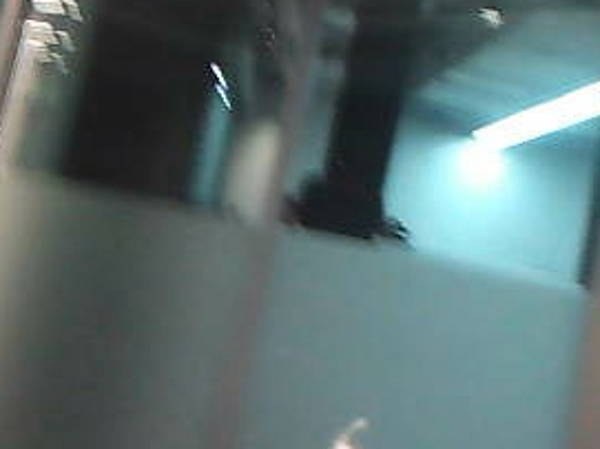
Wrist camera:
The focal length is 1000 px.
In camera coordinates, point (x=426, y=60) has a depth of 2.90 meters.
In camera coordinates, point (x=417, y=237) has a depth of 2.88 meters.
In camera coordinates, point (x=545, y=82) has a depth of 2.90 meters.
